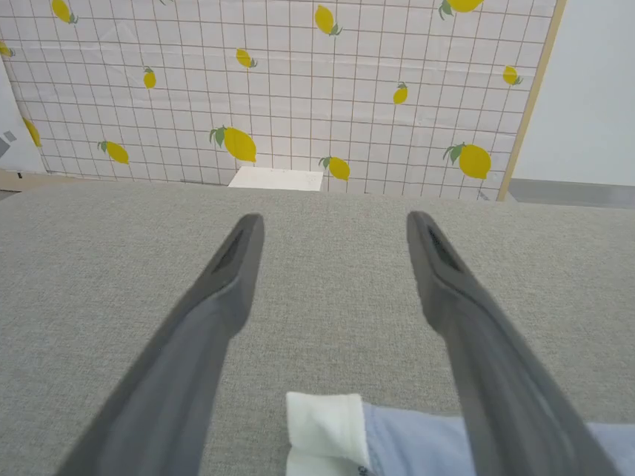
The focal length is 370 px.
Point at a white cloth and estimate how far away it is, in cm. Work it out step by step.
Position in the image: (324, 416)
Edge pixels: (289, 435), (365, 435)
Apparent size = 365 - 289 = 76 px
True size ≈ 3.8 cm
Distance from the camera = focal length · true size / apparent size = 370 · 3.8 / 76 = 18.5 cm
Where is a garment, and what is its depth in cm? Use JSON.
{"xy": [356, 440], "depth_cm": 17.4}
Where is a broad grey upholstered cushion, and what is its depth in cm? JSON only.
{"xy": [1, 331], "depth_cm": 23.5}
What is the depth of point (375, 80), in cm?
76.5
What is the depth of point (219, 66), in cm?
78.0
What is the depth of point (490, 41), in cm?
70.6
